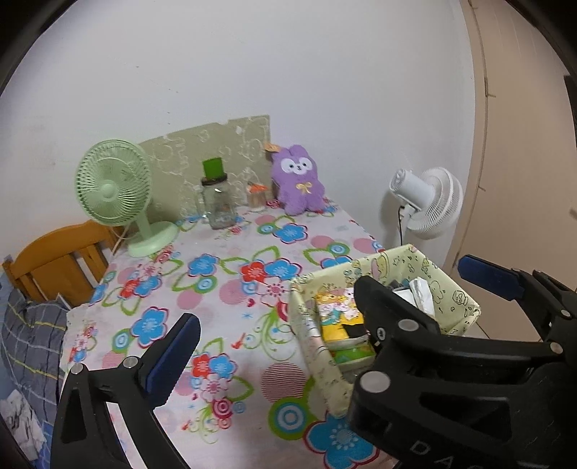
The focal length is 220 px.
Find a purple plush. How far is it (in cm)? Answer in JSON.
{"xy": [301, 191], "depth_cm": 58.7}
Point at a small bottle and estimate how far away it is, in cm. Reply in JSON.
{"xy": [219, 209], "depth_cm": 54.8}
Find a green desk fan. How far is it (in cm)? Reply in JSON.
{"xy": [113, 173], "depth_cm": 33.7}
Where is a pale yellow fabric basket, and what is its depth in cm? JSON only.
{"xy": [457, 310], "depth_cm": 21.4}
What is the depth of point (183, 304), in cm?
36.2
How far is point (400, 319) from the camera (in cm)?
7.6
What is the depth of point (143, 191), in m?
0.408
